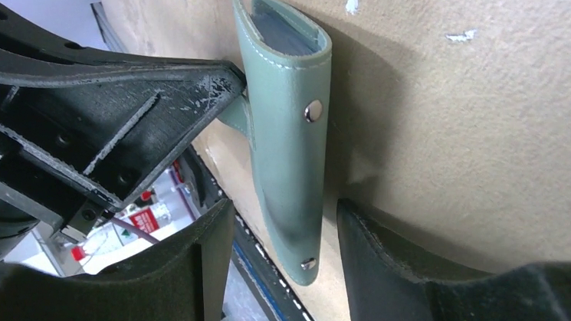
[request] What's the camera's distance to the grey-green bifold card holder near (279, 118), in cm? Format: JSON
[reply] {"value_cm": 9.8}
